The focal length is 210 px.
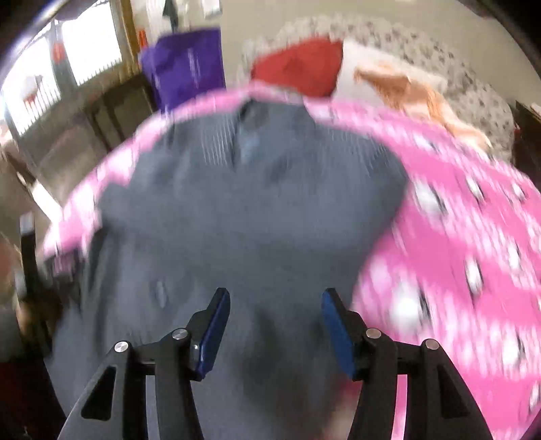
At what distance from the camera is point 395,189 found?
0.212m

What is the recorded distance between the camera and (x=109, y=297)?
18.4 cm

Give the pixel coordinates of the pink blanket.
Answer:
[467,220]

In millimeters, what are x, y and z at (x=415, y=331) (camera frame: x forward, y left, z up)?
(151, -139, -89)

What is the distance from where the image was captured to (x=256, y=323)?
160 millimetres

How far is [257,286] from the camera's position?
0.183 metres

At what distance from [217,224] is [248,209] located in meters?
0.038

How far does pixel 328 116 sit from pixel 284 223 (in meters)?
0.276

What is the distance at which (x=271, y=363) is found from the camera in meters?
0.140

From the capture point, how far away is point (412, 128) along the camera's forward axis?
0.975ft

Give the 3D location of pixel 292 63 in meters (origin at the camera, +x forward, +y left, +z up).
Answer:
(0.579, -0.080, 0.669)

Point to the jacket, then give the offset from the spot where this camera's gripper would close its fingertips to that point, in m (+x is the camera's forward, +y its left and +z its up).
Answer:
[257, 217], offset (0.090, 0.016, 0.060)

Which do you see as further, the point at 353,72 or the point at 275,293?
the point at 353,72

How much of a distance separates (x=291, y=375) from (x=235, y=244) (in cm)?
13.4

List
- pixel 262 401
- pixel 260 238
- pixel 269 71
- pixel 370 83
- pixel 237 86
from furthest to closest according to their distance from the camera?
pixel 237 86, pixel 269 71, pixel 370 83, pixel 260 238, pixel 262 401

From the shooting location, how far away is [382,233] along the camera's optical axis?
0.198m

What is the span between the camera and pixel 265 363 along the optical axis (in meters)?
0.140

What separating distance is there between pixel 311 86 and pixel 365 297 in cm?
74.2

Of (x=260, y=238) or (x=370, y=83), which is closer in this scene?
(x=260, y=238)
